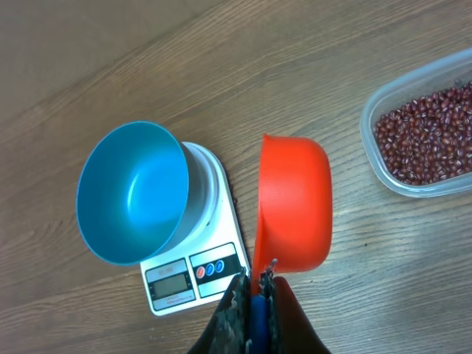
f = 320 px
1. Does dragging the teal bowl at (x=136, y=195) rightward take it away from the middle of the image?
No
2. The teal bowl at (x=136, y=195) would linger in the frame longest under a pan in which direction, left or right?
Left
